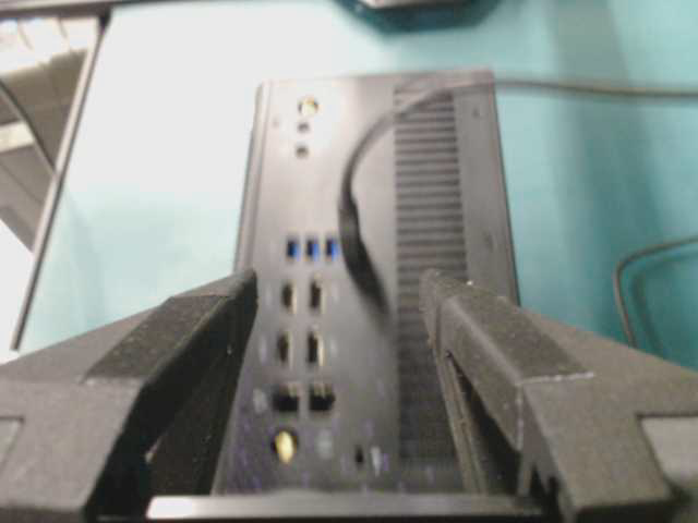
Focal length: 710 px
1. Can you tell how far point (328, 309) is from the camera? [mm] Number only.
277
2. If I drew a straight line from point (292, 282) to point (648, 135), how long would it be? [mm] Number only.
370
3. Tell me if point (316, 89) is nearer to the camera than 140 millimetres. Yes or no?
no
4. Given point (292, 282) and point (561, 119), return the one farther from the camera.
point (561, 119)
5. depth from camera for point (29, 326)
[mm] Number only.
476
